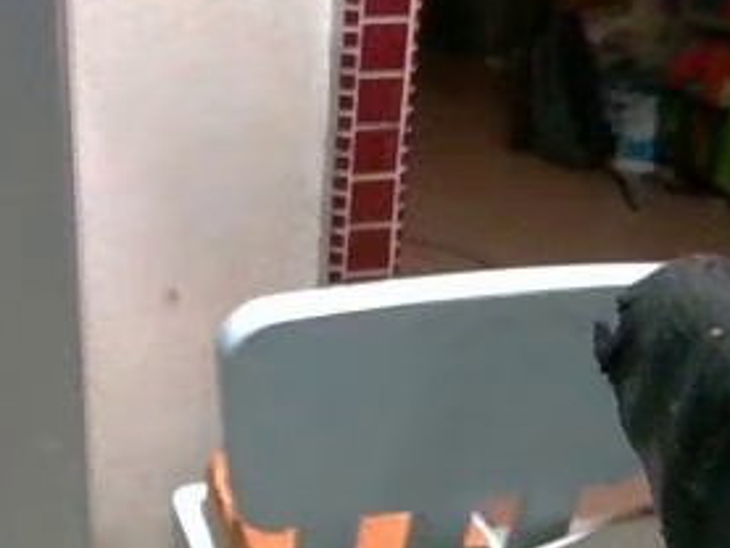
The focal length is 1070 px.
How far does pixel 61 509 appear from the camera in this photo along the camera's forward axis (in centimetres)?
56.6

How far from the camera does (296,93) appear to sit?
913mm

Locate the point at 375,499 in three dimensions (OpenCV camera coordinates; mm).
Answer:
(4, 149, 718)

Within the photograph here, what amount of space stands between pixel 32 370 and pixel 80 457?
63 mm

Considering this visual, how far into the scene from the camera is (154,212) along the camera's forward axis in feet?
2.954

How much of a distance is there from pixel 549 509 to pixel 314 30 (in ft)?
1.397

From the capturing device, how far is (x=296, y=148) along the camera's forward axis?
931 millimetres

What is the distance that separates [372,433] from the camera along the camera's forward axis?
0.685m

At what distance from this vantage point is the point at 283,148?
92.7 centimetres

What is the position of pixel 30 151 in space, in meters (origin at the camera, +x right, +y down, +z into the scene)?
(-0.158, -0.058, 0.482)

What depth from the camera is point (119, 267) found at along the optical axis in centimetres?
90.5

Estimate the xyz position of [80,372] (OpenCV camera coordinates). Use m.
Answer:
(-0.149, 0.052, 0.541)

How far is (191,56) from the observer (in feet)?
2.846

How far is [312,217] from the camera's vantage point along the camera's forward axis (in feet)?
3.145
